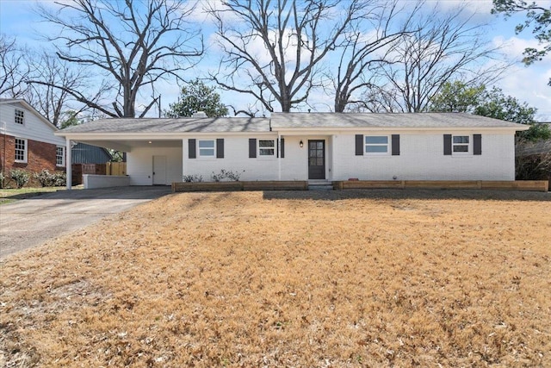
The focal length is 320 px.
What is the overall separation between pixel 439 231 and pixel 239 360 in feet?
17.0

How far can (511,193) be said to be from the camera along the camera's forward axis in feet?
40.7

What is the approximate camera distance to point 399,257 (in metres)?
5.07

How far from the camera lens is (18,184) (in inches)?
730

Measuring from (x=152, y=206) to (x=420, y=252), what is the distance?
26.4 feet

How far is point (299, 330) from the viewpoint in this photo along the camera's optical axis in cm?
337

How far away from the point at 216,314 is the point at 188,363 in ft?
2.34

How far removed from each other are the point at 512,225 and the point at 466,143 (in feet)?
28.0

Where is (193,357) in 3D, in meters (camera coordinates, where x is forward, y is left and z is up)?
(3.00, 0.78, -1.64)

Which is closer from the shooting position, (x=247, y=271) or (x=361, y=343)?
(x=361, y=343)

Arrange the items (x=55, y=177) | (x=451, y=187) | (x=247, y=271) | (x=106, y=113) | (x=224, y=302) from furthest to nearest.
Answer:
1. (x=106, y=113)
2. (x=55, y=177)
3. (x=451, y=187)
4. (x=247, y=271)
5. (x=224, y=302)

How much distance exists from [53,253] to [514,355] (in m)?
6.44

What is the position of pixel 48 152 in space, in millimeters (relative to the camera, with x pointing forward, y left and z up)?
(22641, 16225, 2217)

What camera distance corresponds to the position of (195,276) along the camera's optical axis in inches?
176

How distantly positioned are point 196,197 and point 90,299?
7.70 m

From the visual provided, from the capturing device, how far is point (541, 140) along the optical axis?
17.7 m

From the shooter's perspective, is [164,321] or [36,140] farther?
[36,140]

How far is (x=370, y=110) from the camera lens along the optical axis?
1249 inches

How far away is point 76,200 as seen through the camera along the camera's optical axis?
12164mm

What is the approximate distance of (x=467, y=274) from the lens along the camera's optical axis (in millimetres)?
4508

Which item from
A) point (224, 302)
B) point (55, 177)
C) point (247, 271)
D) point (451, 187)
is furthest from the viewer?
point (55, 177)

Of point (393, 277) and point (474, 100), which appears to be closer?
point (393, 277)

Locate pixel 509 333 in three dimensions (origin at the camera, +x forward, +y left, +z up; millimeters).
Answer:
(3342, -2468, -1572)
